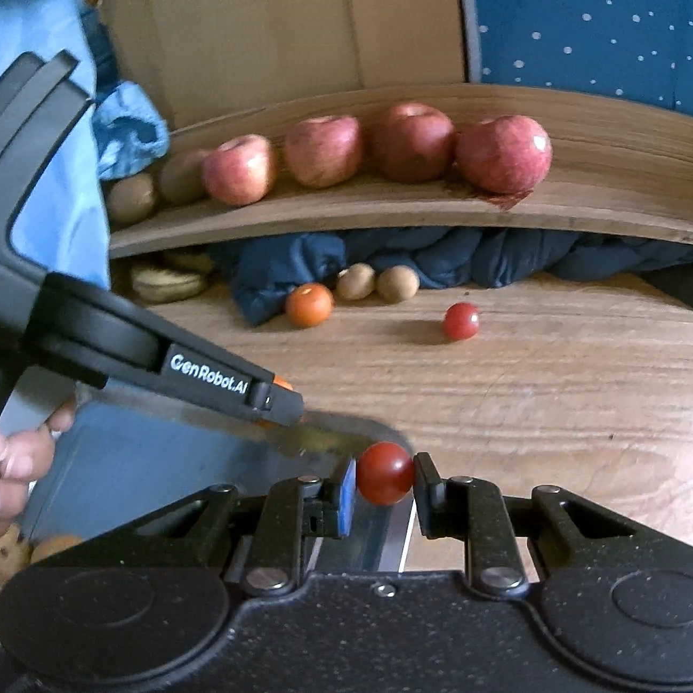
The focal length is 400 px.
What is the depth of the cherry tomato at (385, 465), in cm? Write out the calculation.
Real size ~ 2.3 cm
Endpoints: (385, 442), (385, 505)
Size in pixels = 505 - 442 = 63 px
Depth = focal length * real size / size in pixels = 400 * 2.3 / 63 = 14.6 cm
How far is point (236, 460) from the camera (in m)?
0.220
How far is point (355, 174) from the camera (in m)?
0.303
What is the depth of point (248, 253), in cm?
29.6
